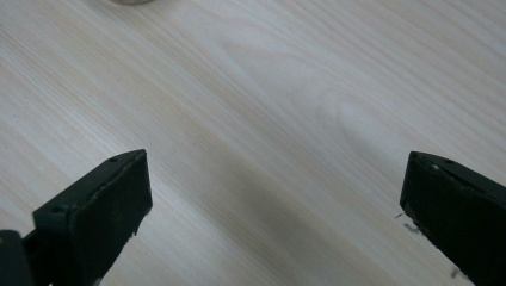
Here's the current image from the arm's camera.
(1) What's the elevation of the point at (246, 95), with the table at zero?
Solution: About 0.0 cm.
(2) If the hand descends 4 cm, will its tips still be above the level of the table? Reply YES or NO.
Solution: YES.
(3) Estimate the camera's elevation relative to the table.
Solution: About 16.7 cm.
